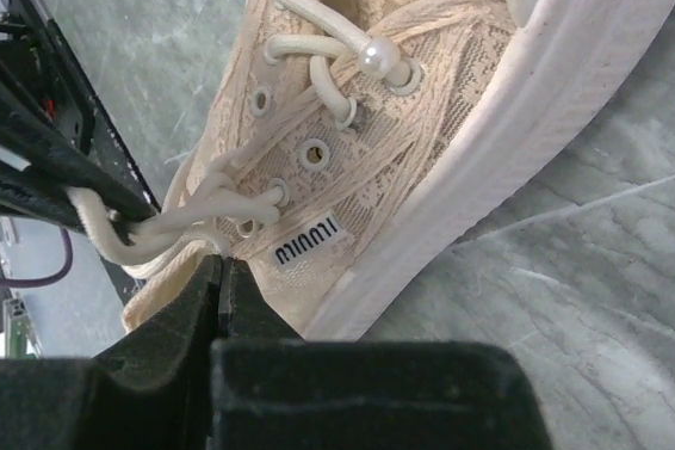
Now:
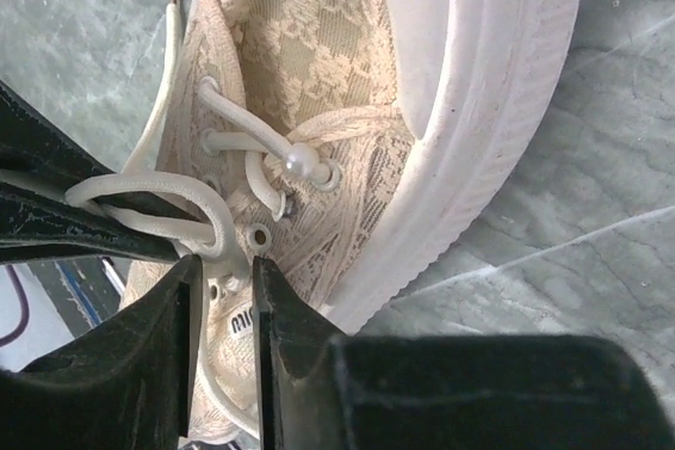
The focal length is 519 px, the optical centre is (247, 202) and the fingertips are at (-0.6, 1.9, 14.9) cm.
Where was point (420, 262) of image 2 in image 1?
[495, 192]
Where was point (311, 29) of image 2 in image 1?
out of view
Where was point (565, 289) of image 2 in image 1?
[662, 230]
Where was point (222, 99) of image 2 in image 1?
out of view
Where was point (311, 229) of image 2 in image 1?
[382, 140]
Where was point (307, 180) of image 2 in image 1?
[382, 83]
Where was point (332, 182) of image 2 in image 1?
[411, 84]
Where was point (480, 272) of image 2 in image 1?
[560, 212]
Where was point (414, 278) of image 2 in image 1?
[483, 218]
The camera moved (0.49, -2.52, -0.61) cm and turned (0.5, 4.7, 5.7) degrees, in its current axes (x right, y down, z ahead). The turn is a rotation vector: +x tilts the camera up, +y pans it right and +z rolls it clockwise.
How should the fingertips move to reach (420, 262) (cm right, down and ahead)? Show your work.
Match in image 1: (495, 192)
Lens distortion: small
With the camera's turn undone = (495, 192) rotated by (-0.5, -4.7, -5.7) degrees = (443, 175)
Shift in y = 175 - 262 = -87 px
Pixels from centre = 175 - 202 = -27 px
Depth = (focal length * move down - pixels from centre * move ahead) / shift = (519 * (-2.52) - (-27) * (-0.61)) / (-87) = (-1307.88 - 16.47) / (-87) = -1324.35 / (-87) = 15.2 cm
Right of the camera = (x - centre x) * depth / focal length = (420 - 247) * 15.2 / 519 = 5.1 cm
Down from the camera = (y - centre y) * depth / focal length = (262 - 202) * 15.2 / 519 = 1.8 cm
From the fingertips = (right, down, depth) - fingertips = (5.1, 1.8, 15.2) - (-0.6, 1.9, 14.9) = (5.7, -0.1, 0.3) cm
Would the fingertips close on that exact spot? no
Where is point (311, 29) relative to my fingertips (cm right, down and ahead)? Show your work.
Match in image 1: out of view, so can't triangulate
Depth by eye: about 13.7 cm
Right of the camera = (x - centre x) * depth / focal length = (311 - 247) * 13.7 / 519 = 1.7 cm
Down from the camera = (y - centre y) * depth / focal length = (29 - 202) * 13.7 / 519 = -4.6 cm
From the fingertips = (right, down, depth) - fingertips = (1.7, -4.6, 13.7) - (-0.6, 1.9, 14.9) = (2.3, -6.5, -1.2) cm
Would the fingertips close on that exact spot? no
